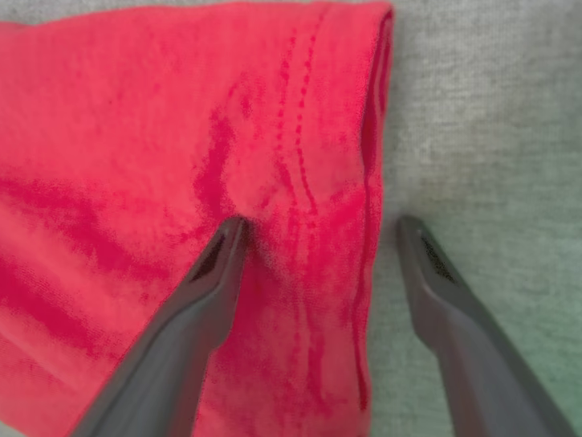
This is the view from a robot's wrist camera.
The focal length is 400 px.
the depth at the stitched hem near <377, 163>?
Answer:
It's 83 millimetres away.
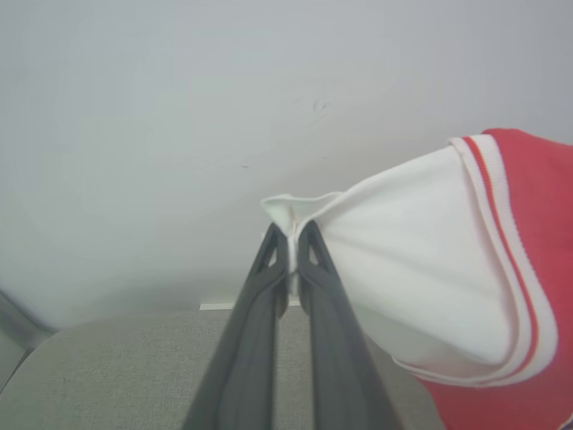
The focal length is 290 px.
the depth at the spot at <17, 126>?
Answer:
It's 434 millimetres away.
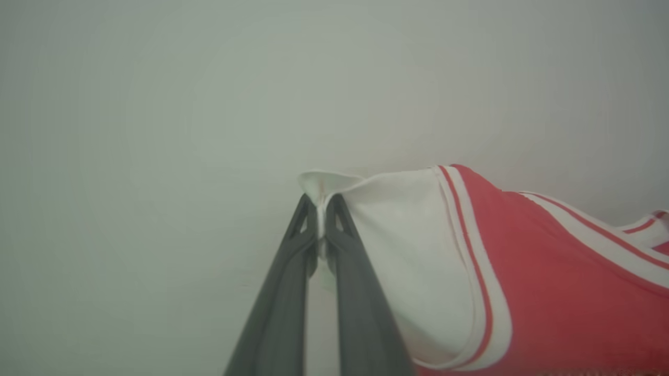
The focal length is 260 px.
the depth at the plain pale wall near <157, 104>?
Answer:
It's 234 millimetres away.
